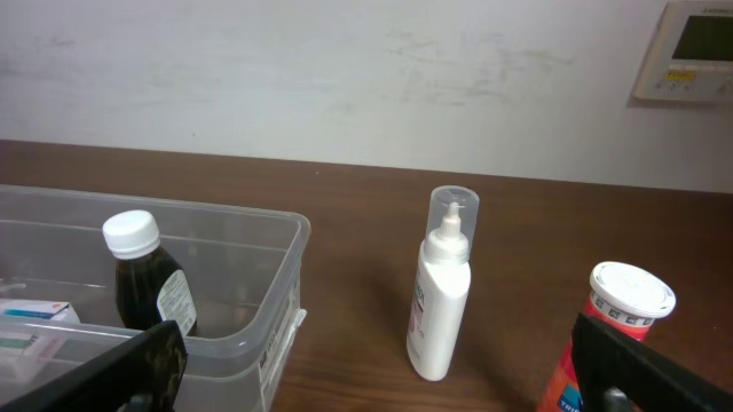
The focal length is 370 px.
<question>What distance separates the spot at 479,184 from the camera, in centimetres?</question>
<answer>around 58.6 cm</answer>
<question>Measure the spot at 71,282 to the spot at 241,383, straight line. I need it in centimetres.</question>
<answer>around 25.1 cm</answer>
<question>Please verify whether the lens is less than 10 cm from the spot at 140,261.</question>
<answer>no</answer>
